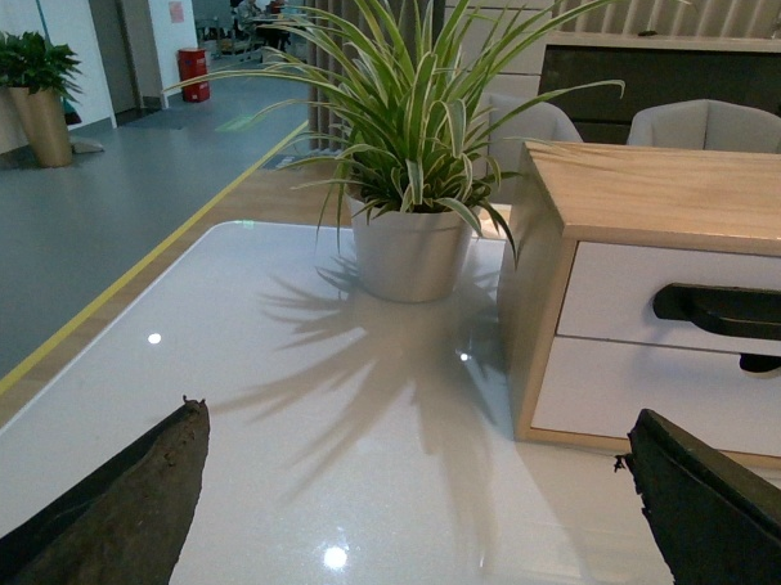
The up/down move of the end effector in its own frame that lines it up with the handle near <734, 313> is 10.1 cm down.
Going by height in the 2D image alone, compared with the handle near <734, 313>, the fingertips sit lower.
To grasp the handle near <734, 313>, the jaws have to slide right.
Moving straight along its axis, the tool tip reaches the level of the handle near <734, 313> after 22.0 cm.
